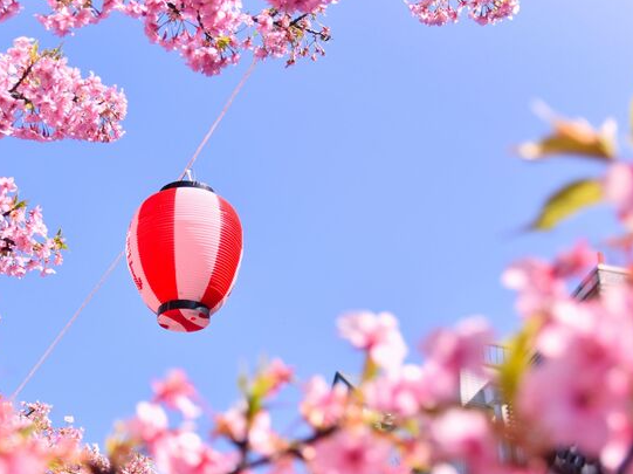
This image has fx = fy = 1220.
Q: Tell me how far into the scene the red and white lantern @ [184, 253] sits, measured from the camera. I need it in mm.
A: Somewhere near 3415 millimeters.
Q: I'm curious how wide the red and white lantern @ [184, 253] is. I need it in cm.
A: I'd put it at 32.2 centimeters.
